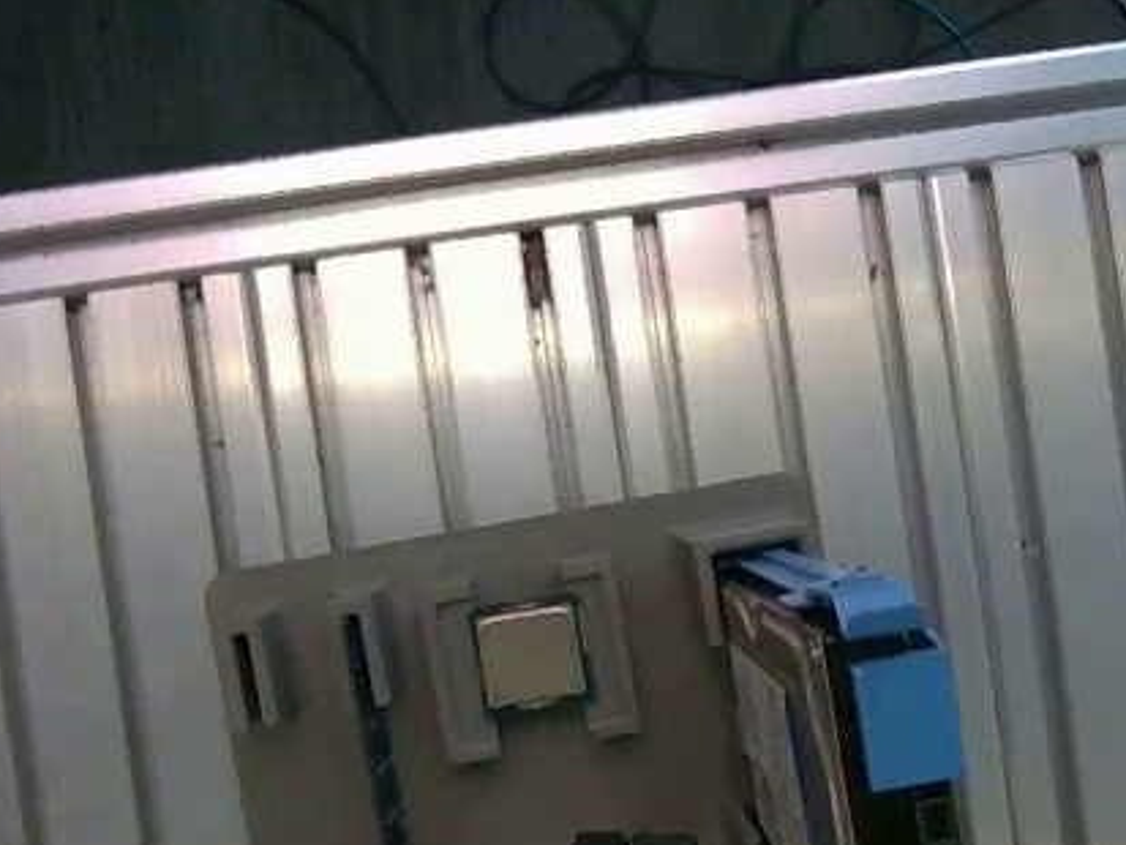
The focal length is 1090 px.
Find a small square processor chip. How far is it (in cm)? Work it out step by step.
Location: (527, 658)
Edge pixels: (523, 605), (538, 710)
Apparent size = √((538 − 523)² + (710 − 605)²) = 106 px
Real size ≈ 3.5 cm
Distance = focal length × real size / apparent size = 1090 × 3.5 / 106 = 36.0 cm
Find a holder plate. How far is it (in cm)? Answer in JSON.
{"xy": [320, 778], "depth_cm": 36.4}
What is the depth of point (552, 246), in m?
0.376
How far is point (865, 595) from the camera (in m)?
0.219
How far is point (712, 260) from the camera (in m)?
0.377
